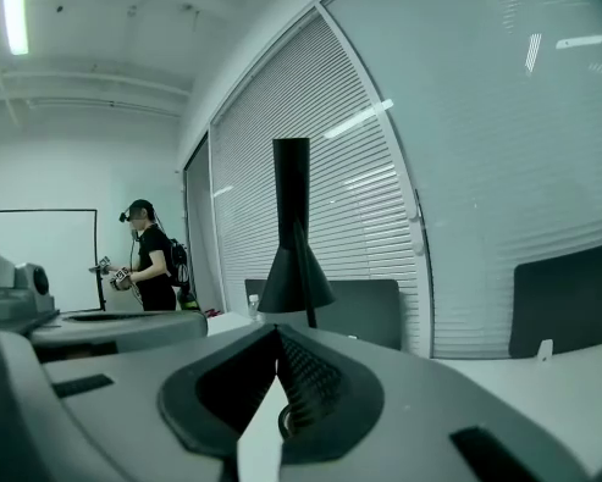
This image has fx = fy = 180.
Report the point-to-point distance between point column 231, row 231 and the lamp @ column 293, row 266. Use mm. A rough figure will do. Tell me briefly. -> Somewhere around 993mm.
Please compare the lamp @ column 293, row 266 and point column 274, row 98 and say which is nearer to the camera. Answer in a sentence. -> The lamp @ column 293, row 266 is in front.
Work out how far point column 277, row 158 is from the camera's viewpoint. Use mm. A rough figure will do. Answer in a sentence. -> The depth is 205mm.
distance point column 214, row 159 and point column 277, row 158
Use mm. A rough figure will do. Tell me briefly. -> Around 1370mm.
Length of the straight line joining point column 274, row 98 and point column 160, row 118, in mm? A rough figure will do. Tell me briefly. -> About 2268mm.
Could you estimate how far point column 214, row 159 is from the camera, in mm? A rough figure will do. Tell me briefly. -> About 1280mm.
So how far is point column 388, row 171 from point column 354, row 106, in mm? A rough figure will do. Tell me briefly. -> Looks like 276mm.
